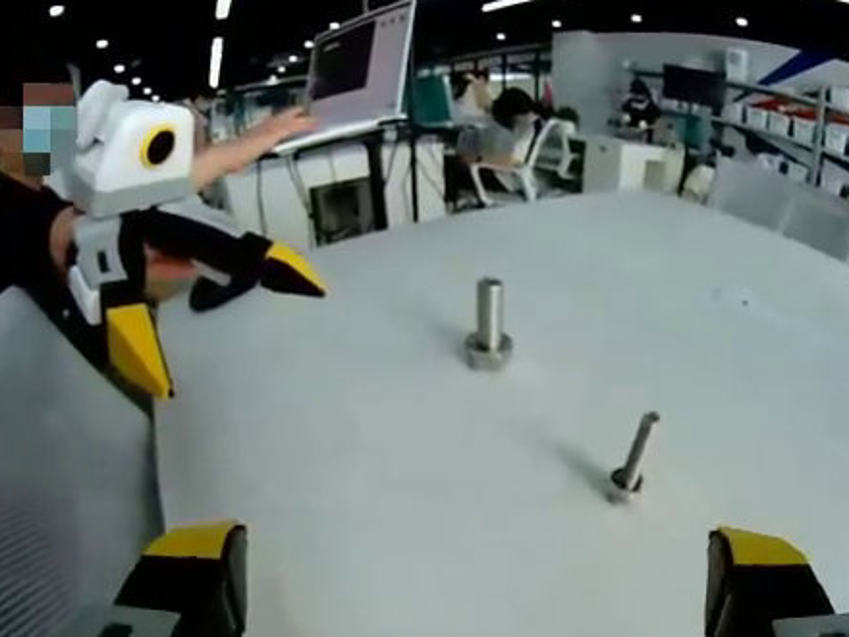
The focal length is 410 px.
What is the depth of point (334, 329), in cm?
36.5
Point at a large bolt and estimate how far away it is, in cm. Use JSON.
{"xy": [489, 348], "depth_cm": 30.4}
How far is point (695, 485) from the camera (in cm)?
20.7
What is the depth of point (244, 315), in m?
0.395
